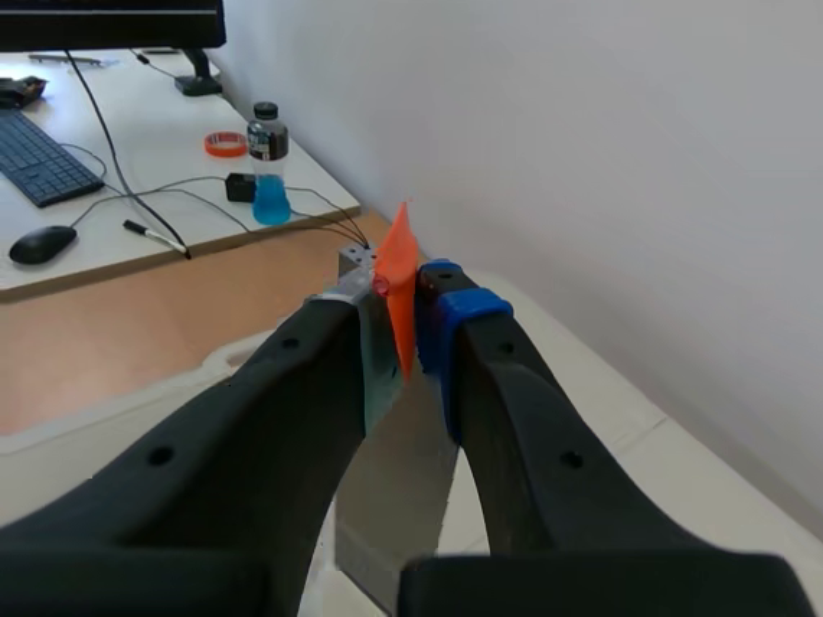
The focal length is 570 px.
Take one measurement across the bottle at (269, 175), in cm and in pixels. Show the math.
Real size ~ 22.9 cm
Edge pixels: (266, 102), (271, 223)
Apparent size = sqrt((271 - 266)**2 + (223 - 102)**2) = 121 px
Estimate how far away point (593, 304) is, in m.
0.78
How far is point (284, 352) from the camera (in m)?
0.09
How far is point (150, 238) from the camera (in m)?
0.97
